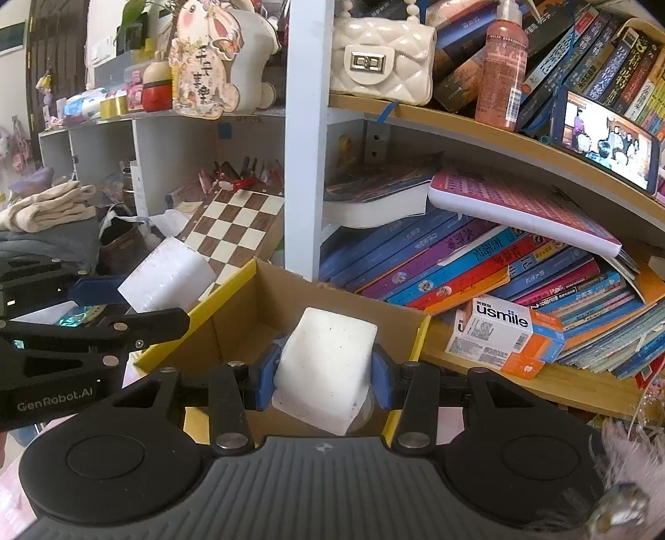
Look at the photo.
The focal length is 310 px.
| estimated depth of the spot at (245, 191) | 462 mm |
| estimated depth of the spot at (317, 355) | 126 mm |
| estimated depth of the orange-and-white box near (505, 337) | 333 mm |
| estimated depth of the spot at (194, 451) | 50 mm |
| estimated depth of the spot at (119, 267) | 395 mm |
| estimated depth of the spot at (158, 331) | 142 mm |
